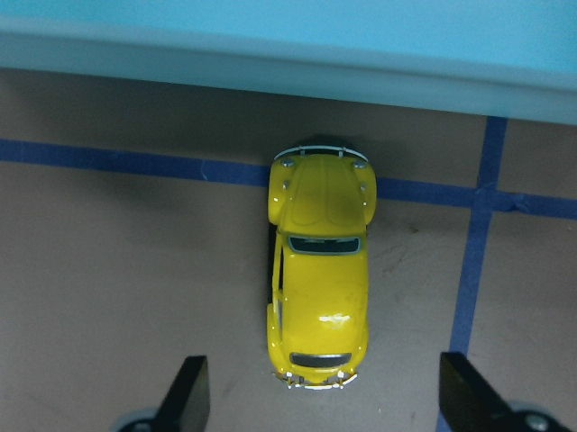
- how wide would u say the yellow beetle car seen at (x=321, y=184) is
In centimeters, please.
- 4.0cm.
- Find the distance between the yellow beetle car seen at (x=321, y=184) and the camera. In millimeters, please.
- 178mm.
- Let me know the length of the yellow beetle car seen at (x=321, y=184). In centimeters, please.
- 11.5cm.
